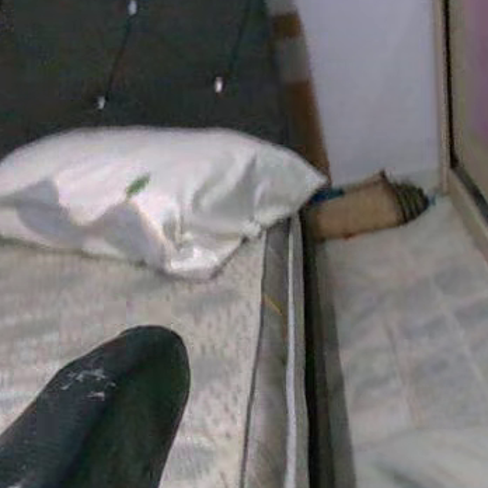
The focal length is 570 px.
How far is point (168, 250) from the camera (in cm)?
84.5
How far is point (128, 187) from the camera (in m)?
0.86
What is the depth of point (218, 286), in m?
0.84
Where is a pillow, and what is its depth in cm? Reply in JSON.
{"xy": [164, 198], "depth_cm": 84.8}
